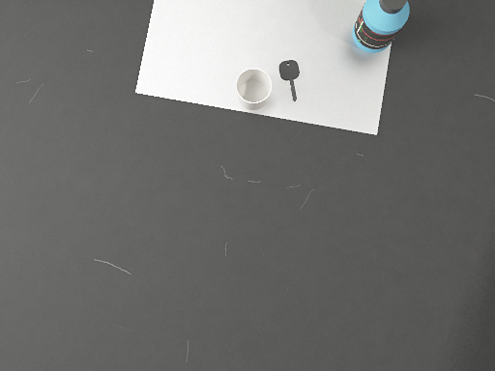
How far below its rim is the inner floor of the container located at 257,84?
4.4 cm
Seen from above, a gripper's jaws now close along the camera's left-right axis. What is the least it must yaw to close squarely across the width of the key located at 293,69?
12 degrees
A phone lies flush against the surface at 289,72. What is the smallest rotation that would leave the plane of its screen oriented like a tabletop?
0 degrees
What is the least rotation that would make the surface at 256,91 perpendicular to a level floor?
90 degrees
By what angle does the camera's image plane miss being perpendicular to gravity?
6 degrees
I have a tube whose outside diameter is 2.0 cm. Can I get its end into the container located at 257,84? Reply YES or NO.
YES
